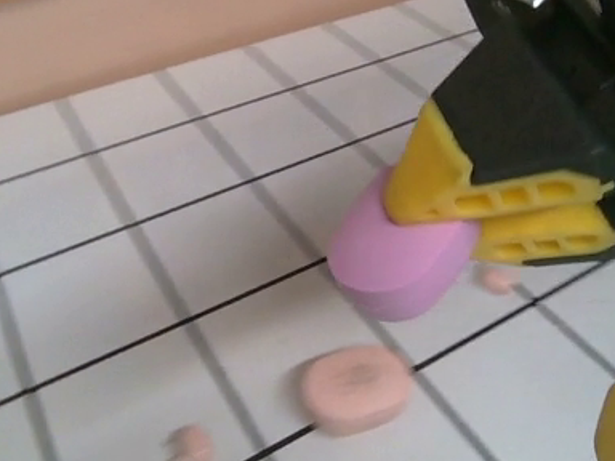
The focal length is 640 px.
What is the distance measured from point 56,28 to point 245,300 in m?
0.32

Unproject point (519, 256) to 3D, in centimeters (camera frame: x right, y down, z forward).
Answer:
(7.7, 0.9, 23.5)

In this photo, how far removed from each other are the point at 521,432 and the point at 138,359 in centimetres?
22.0

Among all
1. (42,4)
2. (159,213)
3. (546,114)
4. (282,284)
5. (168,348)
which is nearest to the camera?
(546,114)

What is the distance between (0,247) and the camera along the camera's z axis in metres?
0.44

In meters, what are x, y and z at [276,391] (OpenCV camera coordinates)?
(-0.018, 0.091, 0.368)

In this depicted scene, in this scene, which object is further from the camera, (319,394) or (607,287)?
(607,287)

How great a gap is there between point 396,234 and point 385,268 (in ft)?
0.04

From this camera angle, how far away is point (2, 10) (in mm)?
512

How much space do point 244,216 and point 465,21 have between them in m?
0.40

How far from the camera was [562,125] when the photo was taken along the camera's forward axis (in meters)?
0.17

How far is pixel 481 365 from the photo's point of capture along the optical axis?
15.15 inches

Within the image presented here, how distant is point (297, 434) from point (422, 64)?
0.41 meters

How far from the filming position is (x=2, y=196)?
1.573 feet

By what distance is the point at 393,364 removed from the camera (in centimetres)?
35.4

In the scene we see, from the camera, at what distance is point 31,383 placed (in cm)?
36.6

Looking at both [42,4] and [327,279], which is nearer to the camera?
[327,279]

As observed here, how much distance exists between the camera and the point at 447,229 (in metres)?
0.21

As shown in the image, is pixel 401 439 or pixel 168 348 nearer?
pixel 401 439

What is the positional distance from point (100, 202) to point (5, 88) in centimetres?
17.6

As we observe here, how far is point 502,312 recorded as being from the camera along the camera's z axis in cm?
41.2

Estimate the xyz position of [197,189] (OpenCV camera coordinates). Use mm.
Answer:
(-86, -32, 491)

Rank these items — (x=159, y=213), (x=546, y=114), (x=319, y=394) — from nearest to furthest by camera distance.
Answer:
(x=546, y=114) → (x=319, y=394) → (x=159, y=213)
